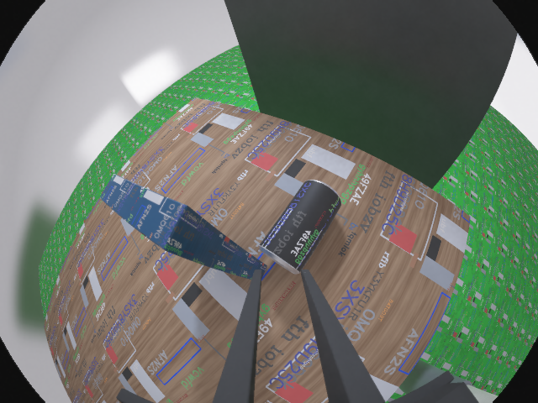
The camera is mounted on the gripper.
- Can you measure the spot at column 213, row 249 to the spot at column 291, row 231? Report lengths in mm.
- 116 mm
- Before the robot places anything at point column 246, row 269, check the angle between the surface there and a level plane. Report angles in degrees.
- 90°
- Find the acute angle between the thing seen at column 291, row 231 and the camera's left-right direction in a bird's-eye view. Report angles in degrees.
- 54°
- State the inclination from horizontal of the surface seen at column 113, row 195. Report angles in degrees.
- 0°
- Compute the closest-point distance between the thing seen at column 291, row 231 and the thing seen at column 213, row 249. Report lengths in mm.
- 11 mm
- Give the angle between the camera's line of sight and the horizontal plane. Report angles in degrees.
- 60°
